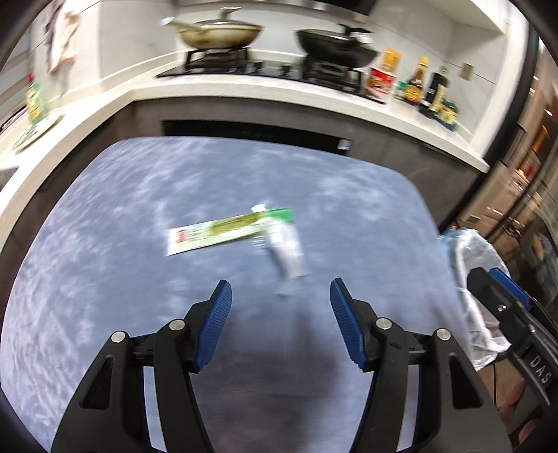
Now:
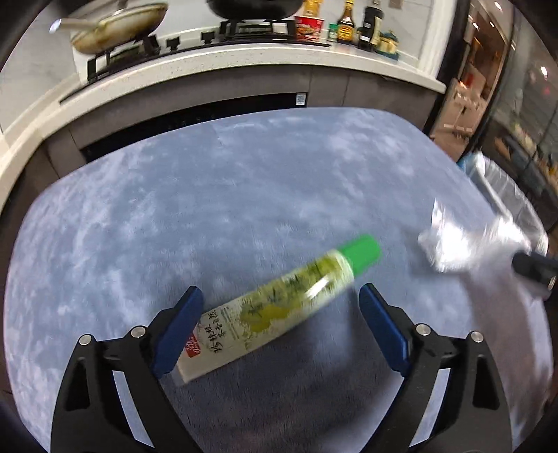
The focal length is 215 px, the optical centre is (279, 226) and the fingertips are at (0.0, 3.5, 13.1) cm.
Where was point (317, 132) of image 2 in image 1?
[319, 172]
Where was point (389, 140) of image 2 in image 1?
[375, 193]
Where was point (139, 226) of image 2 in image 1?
[186, 186]
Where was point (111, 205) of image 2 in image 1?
[174, 169]
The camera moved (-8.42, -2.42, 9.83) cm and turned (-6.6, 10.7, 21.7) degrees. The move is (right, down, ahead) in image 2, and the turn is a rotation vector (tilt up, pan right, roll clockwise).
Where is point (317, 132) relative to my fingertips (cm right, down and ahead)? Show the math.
Same point in image 1: (319, 172)
Lens distortion: small
Corrected for the turn = (319, 172) rotated by (6.6, -10.7, -21.7) degrees = (252, 142)
Disparity in x = 252 - 317 = -65 px
Pixels from centre = 252 - 279 = -27 px
Depth = (focal length * move right - pixels from centre * move ahead) / disparity = (215 * (-8.42) - (-27) * 9.83) / (-65) = (-1810.3 - (-265.41)) / (-65) = -1544.89 / (-65) = 23.8 cm
Right of the camera: about 4.5 cm
Down from the camera: about -11.2 cm
Offset = (right, down, depth) - fingertips = (4.5, -11.2, 23.8) - (0.0, 3.5, 13.1) = (4.5, -14.7, 10.7) cm
Would closing now pinch that exact spot? no
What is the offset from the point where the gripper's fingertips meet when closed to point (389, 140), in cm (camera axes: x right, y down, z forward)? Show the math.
Same point in image 1: (375, 193)
Lens distortion: too large to triangulate
Depth: about 23.9 cm
Right of the camera: about 14.3 cm
Down from the camera: about -11.2 cm
Offset = (right, down, depth) - fingertips = (14.3, -11.2, 23.9) - (0.0, 3.5, 13.1) = (14.3, -14.7, 10.8) cm
Would closing now pinch that exact spot? no
